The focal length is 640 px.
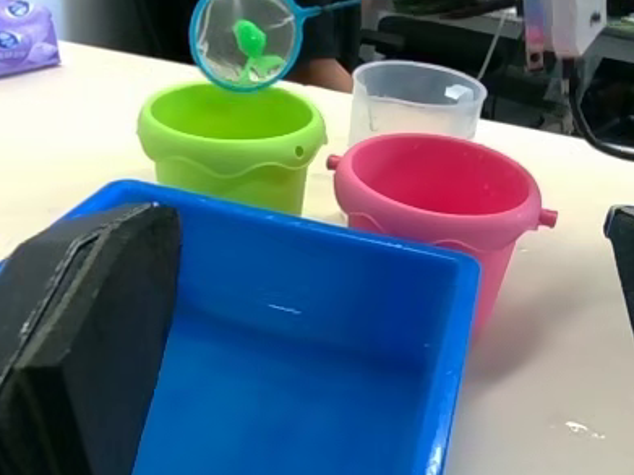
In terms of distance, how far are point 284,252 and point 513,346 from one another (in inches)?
5.78

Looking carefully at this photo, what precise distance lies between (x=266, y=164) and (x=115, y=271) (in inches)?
11.47

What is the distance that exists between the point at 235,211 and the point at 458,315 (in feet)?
0.396

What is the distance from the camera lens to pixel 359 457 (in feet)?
0.869

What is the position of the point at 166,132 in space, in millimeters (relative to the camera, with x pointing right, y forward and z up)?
(-83, 361, 59)

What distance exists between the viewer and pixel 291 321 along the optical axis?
1.067 feet

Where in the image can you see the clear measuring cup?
(415,102)

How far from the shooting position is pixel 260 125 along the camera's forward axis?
433 mm

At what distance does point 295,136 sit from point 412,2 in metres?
0.127

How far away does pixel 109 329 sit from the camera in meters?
0.070

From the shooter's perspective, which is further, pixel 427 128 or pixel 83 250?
pixel 427 128

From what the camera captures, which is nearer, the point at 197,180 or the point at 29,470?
the point at 29,470

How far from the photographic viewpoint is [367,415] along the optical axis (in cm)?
28.5

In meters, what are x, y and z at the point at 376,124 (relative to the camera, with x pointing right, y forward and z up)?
(0.039, 0.415, 0.074)

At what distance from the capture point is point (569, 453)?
29.0 cm

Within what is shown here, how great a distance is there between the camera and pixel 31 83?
679mm

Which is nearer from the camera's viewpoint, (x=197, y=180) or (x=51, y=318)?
(x=51, y=318)

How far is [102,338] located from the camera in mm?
68
